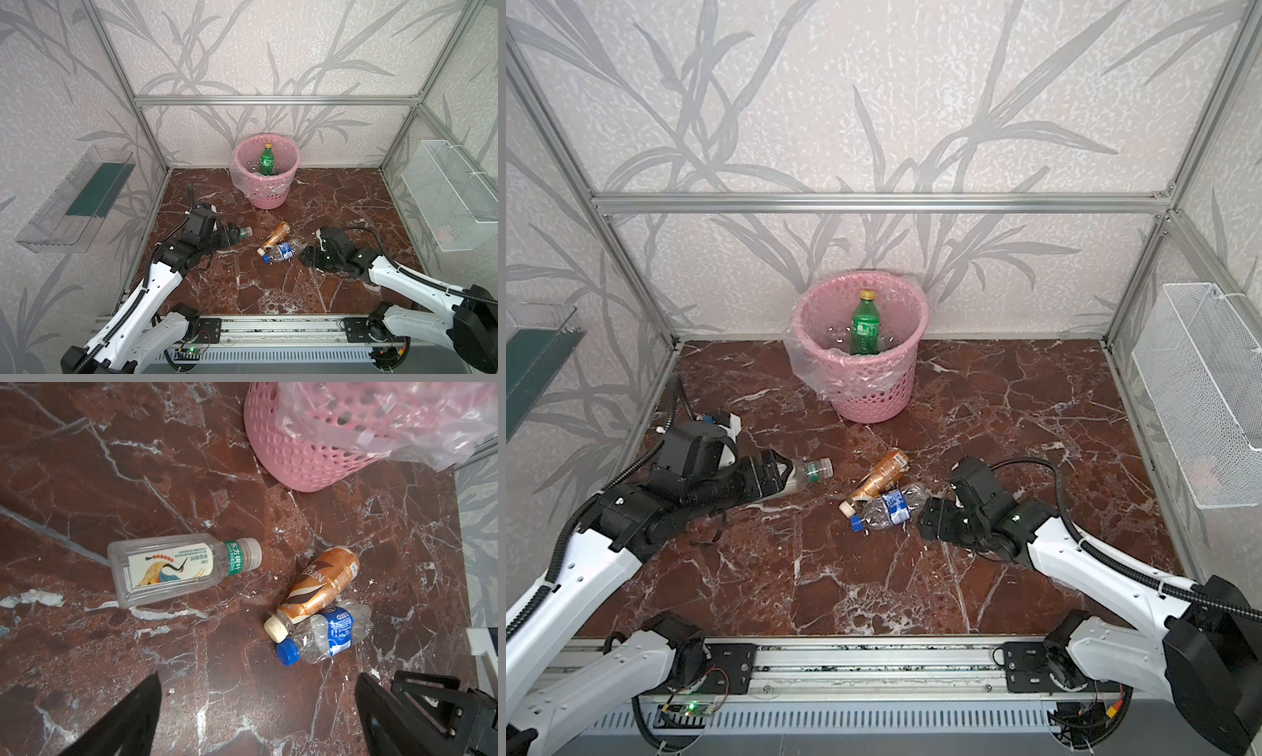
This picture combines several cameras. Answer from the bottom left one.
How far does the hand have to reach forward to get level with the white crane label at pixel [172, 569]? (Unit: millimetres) Still 118 millimetres.
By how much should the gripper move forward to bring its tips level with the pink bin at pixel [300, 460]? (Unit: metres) Roughly 0.255 metres ahead of the tips.
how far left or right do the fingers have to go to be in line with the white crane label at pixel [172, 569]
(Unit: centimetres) Close to 7.9 centimetres to the left.
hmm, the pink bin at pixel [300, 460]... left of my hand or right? My answer: right.
